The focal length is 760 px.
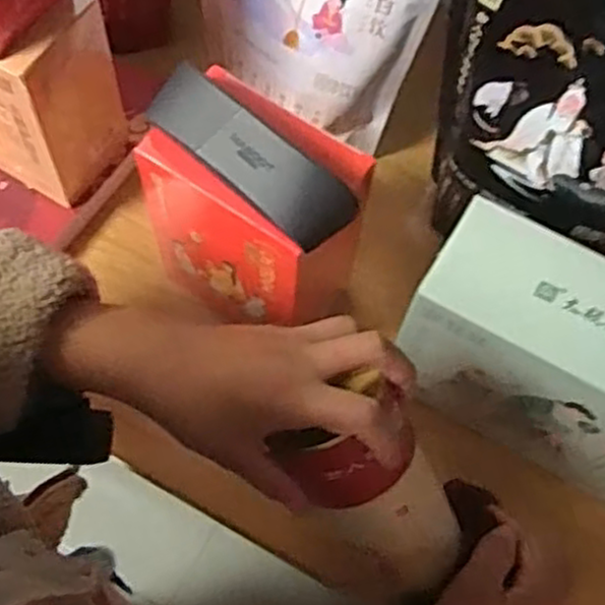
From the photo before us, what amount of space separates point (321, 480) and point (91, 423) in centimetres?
13.0

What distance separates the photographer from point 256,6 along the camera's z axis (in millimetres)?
625

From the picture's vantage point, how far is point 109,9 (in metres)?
0.71

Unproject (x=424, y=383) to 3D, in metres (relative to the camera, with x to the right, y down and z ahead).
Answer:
(0.091, 0.062, 0.567)

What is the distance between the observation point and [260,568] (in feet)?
4.33

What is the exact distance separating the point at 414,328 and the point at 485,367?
0.05m

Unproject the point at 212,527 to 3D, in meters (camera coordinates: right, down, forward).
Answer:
(-0.164, 0.409, 1.333)

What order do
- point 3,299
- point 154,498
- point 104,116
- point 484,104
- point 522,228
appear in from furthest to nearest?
point 154,498 → point 104,116 → point 484,104 → point 522,228 → point 3,299

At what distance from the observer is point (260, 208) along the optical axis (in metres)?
0.47

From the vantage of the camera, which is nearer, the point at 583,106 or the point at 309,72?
the point at 583,106

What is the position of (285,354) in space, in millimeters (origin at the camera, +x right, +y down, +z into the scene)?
(-9, 27, 384)

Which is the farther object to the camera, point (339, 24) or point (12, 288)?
point (339, 24)

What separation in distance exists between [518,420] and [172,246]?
0.932ft

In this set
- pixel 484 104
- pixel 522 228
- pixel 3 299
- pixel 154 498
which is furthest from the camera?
pixel 154 498

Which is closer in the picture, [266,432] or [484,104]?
[266,432]

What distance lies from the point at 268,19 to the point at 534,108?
221 millimetres

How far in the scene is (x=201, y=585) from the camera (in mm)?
1316

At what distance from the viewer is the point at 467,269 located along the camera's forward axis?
0.49 m

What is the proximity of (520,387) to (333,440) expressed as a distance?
0.19 meters

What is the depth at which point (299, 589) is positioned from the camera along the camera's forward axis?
1306 millimetres

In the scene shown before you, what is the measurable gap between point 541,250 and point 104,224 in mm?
361

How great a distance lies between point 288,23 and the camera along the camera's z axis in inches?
24.27

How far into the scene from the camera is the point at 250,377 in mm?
369
